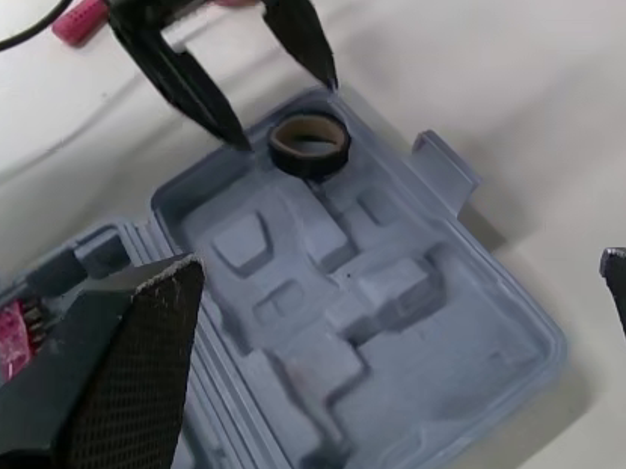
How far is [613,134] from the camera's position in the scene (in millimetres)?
291

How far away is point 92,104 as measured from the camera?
16.25 inches

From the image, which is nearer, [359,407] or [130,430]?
[130,430]

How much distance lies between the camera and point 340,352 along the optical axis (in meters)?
0.261

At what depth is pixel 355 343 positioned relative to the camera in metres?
0.264

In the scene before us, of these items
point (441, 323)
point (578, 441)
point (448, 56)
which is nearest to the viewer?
point (578, 441)

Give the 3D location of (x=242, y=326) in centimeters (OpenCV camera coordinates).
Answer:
(-3.3, 4.3, 28.3)

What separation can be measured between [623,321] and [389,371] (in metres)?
0.170

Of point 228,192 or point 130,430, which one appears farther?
point 228,192

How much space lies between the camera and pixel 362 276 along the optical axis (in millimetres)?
273

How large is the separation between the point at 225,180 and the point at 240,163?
0.50 inches

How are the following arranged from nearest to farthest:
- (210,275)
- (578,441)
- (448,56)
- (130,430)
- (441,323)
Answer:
1. (130,430)
2. (578,441)
3. (441,323)
4. (210,275)
5. (448,56)

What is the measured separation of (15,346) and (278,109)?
7.18 inches

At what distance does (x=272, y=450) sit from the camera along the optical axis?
0.237 metres

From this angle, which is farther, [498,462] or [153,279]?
[498,462]

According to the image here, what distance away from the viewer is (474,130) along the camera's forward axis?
0.315 meters

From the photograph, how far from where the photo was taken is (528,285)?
0.858ft

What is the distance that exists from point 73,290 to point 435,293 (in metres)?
0.196

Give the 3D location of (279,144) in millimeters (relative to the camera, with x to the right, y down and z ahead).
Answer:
(-17, -48, 315)

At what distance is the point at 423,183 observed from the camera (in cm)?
27.9

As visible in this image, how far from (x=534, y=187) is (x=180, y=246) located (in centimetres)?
18.4

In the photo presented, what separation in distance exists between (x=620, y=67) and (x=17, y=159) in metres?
0.383

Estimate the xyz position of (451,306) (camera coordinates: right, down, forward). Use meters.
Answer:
(0.063, 0.032, 0.262)
